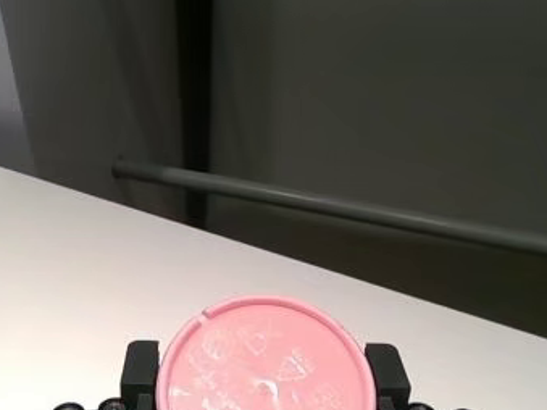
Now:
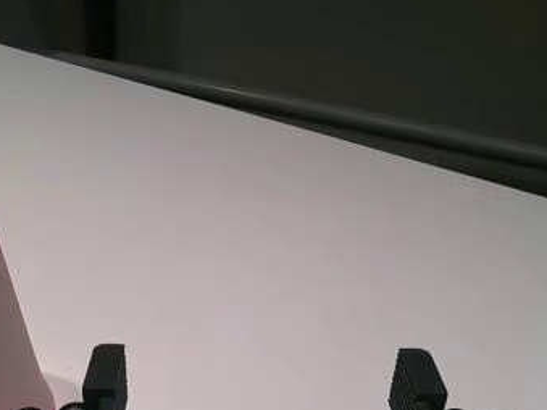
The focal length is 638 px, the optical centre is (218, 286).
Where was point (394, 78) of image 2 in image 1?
[490, 176]
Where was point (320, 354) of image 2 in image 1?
out of view
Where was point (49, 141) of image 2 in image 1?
hidden
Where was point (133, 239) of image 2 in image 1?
out of view
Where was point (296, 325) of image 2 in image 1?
out of view
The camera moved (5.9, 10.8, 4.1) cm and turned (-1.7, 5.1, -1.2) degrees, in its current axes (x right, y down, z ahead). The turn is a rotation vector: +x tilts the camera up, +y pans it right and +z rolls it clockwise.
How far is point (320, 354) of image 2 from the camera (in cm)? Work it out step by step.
In image 1: out of view, so can't triangulate
Estimated depth ≈ 26.7 cm
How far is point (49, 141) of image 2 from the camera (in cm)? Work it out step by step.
In image 1: hidden, so can't triangulate
Estimated depth ≈ 38.2 cm
